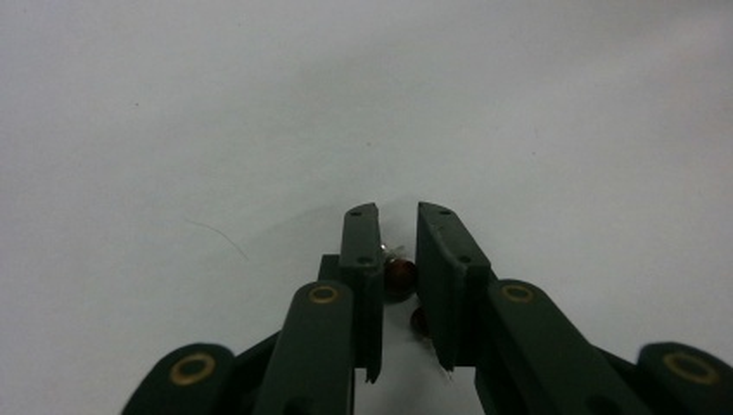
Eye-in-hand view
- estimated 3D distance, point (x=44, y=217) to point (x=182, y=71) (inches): 2.7
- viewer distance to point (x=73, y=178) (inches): 5.2
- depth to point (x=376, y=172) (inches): 5.1
